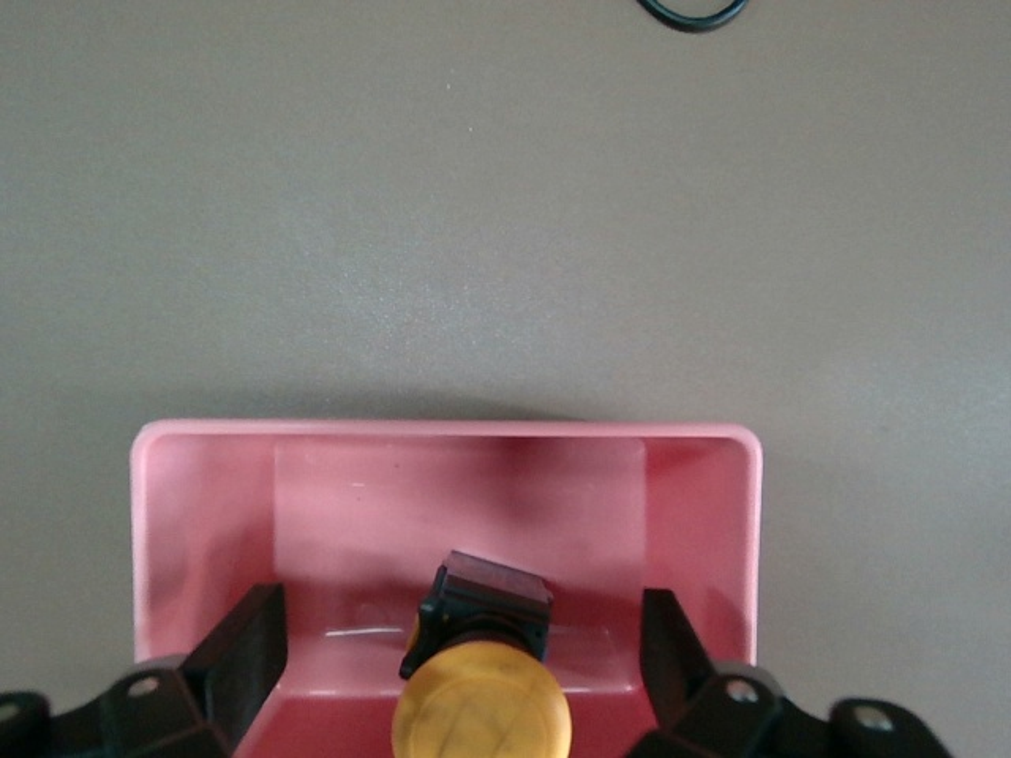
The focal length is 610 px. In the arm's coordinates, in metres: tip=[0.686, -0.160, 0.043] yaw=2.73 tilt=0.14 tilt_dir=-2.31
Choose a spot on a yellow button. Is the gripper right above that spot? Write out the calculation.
Yellow button: pixel (482, 720)
Spot straight below the gripper: (469, 603)
Error right in the image ≈ 0.004 m
Error up in the image ≈ -0.014 m
Image right, in the arm's axes = (cos(yaw), sin(yaw)) = (cos(2.73), sin(2.73)) = (-0.916, 0.400)
Image up, in the arm's axes = (-sin(yaw), cos(yaw)) = (-0.400, -0.916)
Move = error right × image right + error up × image up = 0.004 × (-0.916, 0.400) + (-0.014) × (-0.400, -0.916) = (0.002, 0.014) m
Goal = tip + move = (0.686, -0.160) + (0.002, 0.014) = (0.688, -0.146) m
Distance to move = √(0.002² + 0.014²) = 0.014 m
Lined up (within 0.02 m)? 0.014 < 0.02, so yes
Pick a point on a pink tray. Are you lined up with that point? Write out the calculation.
Pink tray: pixel (443, 431)
Spot straight below the gripper: (469, 603)
Error right in the image ≈ -0.006 m
Error up in the image ≈ 0.046 m
Image right, in the arm's axes = (cos(yaw), sin(yaw)) = (cos(2.73), sin(2.73)) = (-0.916, 0.400)
Image up, in the arm's axes = (-sin(yaw), cos(yaw)) = (-0.400, -0.916)
Move = error right × image right + error up × image up = -0.006 × (-0.916, 0.400) + 0.046 × (-0.400, -0.916) = (-0.013, -0.045) m
Goal = tip + move = (0.686, -0.160) + (-0.013, -0.045) = (0.673, -0.205) m
Distance to move = √((-0.013)² + (-0.045)²) = 0.047 m
Lined up (within 0.02 m)? 0.047 ≥ 0.02, so no
